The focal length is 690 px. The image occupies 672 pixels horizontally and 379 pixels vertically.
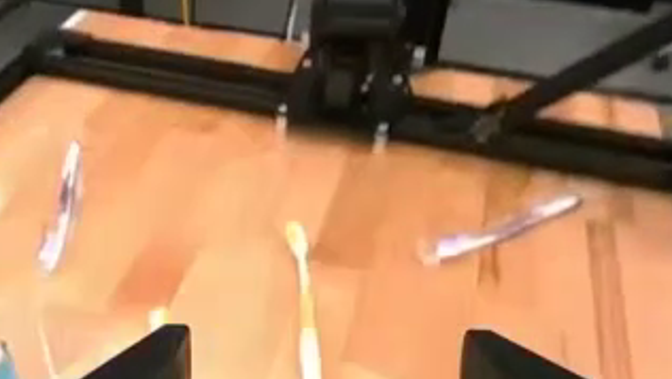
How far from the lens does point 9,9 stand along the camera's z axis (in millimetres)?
2819

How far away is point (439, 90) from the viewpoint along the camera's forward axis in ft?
2.764

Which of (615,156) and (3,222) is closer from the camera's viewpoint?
(3,222)

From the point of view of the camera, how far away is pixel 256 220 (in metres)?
0.629

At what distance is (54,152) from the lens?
2.222 ft

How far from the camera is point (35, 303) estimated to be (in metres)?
0.519

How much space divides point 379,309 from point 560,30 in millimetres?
2590

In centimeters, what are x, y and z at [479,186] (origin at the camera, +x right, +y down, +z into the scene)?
(14.0, -0.2, 70.9)

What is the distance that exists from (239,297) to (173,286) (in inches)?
2.19

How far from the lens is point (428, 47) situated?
1212 mm

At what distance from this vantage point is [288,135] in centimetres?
74.8

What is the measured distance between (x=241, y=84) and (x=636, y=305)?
468mm

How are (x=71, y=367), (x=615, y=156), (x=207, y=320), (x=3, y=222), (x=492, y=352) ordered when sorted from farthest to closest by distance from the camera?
(x=615, y=156) > (x=3, y=222) > (x=207, y=320) > (x=71, y=367) > (x=492, y=352)

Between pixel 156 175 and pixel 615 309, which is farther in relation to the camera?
pixel 156 175

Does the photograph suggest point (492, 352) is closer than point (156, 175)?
Yes

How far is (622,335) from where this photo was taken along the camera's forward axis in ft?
1.867

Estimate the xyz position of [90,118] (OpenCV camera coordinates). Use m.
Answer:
(-0.270, -0.078, 0.734)

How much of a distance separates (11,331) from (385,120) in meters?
0.431

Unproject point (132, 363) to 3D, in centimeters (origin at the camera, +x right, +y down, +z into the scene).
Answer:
(-2.7, 2.3, 8.7)

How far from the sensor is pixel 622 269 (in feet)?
2.078

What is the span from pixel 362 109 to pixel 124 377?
26.80 inches

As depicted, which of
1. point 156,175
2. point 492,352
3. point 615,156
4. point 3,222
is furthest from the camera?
point 615,156

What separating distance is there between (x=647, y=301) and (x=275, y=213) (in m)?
0.328
